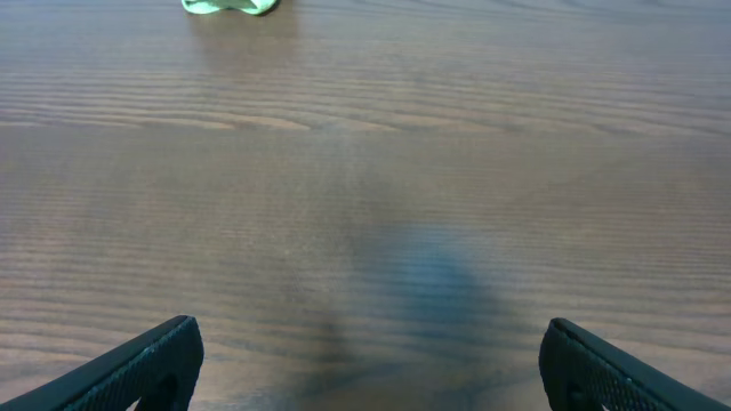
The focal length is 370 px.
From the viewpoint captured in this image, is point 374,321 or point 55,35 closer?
point 374,321

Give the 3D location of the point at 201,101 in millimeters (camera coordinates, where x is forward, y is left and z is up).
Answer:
(322, 146, 92)

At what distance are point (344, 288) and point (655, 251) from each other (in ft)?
0.673

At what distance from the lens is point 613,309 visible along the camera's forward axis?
21.7cm

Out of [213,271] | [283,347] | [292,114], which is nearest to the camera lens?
[283,347]

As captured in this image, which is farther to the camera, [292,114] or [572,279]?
[292,114]

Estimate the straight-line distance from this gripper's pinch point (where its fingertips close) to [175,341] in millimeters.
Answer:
45

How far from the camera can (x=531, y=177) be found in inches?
10.92

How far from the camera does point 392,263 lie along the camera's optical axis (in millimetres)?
233

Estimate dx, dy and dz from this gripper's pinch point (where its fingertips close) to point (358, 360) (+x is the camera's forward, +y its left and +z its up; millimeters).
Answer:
(102, 5, -48)

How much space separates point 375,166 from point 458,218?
2.90 inches

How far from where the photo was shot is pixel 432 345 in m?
0.203

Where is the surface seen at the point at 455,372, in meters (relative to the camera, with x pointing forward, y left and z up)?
(0.195, -0.046, -0.088)

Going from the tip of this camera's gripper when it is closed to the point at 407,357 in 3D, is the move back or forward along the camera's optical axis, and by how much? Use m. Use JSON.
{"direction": "forward", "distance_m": 0.104}

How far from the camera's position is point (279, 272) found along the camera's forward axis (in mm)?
227

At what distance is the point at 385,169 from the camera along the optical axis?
278 mm

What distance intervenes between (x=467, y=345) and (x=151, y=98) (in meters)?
0.322

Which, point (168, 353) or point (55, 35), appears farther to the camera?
point (55, 35)

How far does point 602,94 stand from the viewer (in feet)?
1.120

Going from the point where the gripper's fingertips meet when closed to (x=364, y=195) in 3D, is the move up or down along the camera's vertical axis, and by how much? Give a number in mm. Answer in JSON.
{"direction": "up", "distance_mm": 41}

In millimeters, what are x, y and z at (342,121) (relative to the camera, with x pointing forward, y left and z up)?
(310, 22, 71)

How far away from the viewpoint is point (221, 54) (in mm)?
365

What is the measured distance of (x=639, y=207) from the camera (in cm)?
26.4

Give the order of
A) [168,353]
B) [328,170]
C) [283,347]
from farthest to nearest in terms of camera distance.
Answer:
[328,170]
[283,347]
[168,353]

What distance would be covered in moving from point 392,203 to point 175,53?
27.7 centimetres

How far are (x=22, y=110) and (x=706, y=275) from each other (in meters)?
0.527

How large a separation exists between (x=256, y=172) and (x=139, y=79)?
0.170 m
